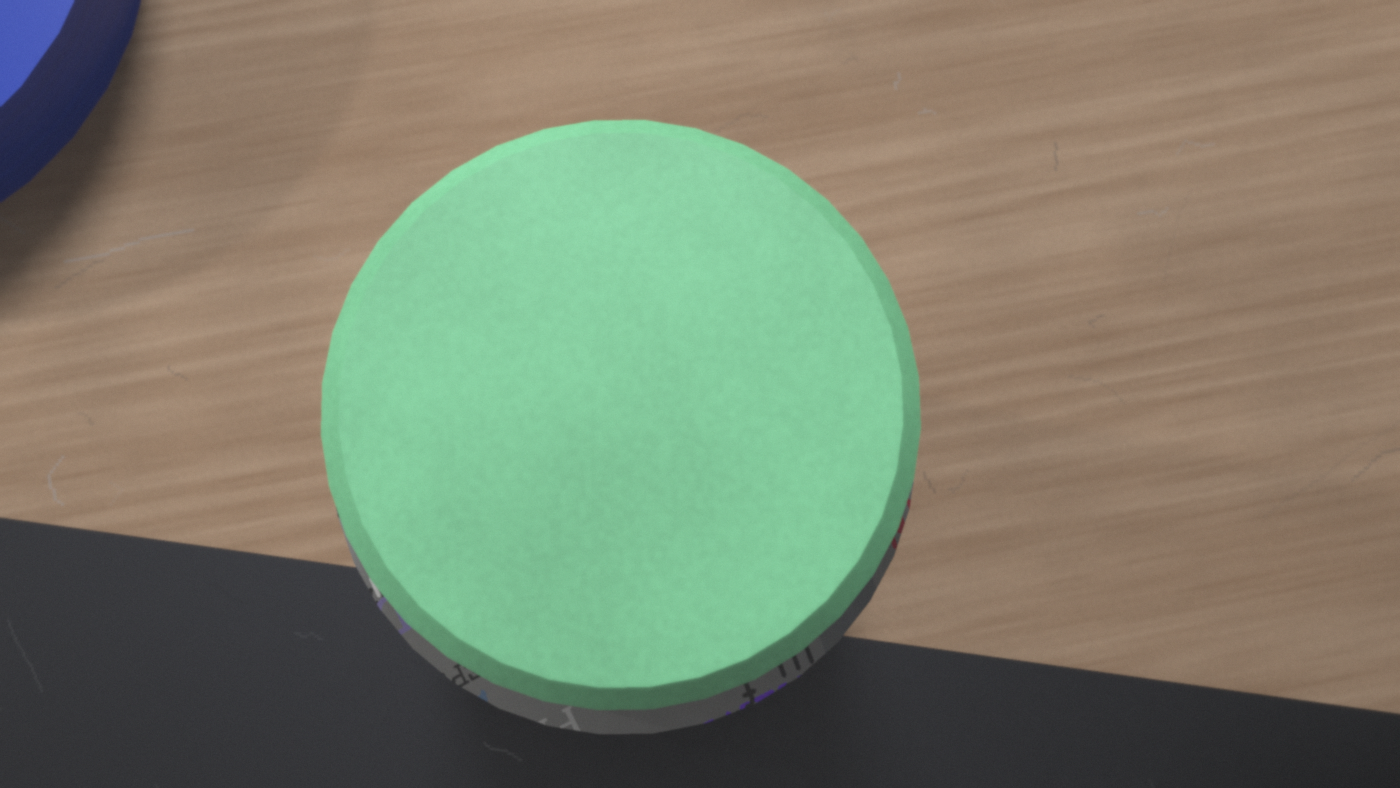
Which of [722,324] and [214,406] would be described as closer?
[722,324]

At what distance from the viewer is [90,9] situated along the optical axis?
0.880 feet

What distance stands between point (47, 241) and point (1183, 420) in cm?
19.0

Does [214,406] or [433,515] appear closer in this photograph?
[433,515]

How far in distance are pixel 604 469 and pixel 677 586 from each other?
0.013 meters

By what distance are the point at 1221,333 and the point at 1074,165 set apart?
1.47 inches

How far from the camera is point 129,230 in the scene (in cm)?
28.0

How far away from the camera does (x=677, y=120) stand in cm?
28.7

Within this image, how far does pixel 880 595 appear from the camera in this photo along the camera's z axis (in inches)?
10.77

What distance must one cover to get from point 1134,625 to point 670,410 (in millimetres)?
141

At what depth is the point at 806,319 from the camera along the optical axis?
16.1cm

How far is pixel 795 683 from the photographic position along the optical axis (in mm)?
270

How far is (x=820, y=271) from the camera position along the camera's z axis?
0.162 m

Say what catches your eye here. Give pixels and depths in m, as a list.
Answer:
- jar [621,426]: 0.158 m

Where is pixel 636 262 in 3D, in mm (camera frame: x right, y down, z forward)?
(-6, -13, 161)

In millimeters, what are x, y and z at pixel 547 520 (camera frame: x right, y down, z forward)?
(-14, 12, 157)

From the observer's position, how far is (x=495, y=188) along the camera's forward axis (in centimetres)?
16.2
